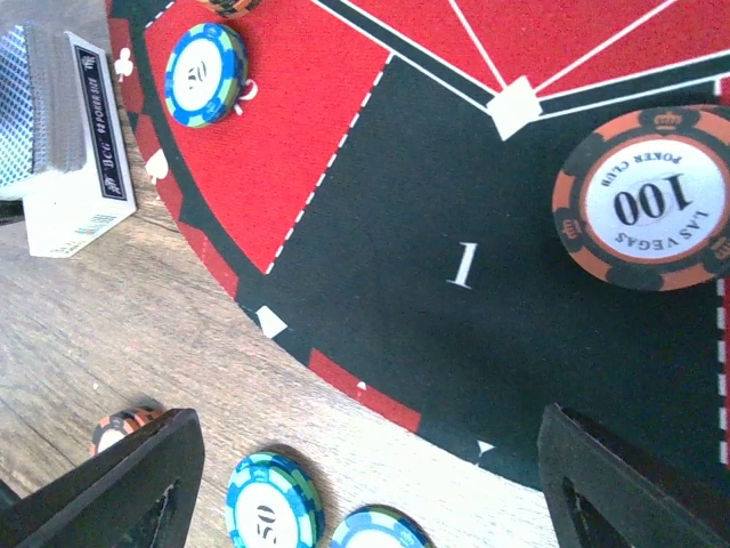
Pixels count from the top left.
### What's the depth of the point at (x=59, y=111) in this frame, in millimeters? Number only.
195

### What's nearer the camera in this picture, the point at (x=676, y=428) or the point at (x=24, y=240)?
point at (x=676, y=428)

### Which is at less depth: the point at (x=95, y=293) or the point at (x=212, y=193)?
point at (x=212, y=193)

### the camera and the point at (x=443, y=241) less than 300mm apart?
yes

